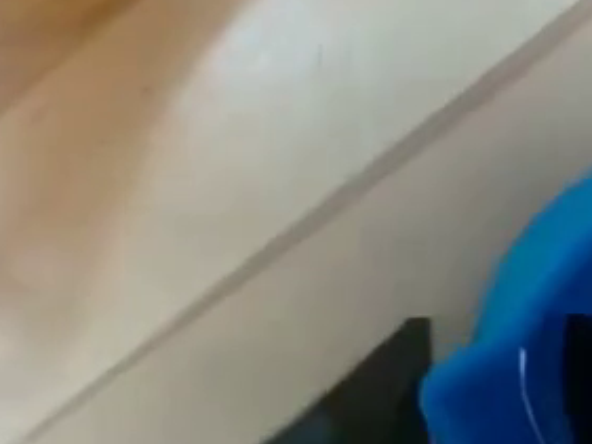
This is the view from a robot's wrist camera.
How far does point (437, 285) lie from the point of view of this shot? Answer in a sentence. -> Looking through the camera, point (437, 285) is about 114 mm away.
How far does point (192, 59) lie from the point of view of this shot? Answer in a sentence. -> Looking through the camera, point (192, 59) is about 117 mm away.
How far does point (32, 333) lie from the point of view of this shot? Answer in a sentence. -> Looking through the camera, point (32, 333) is about 129 mm away.
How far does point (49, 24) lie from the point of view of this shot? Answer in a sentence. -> Looking through the camera, point (49, 24) is about 120 mm away.
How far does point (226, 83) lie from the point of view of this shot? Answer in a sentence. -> Looking through the camera, point (226, 83) is about 116 mm away.
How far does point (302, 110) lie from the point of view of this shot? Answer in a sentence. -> Looking through the camera, point (302, 110) is about 114 mm away.
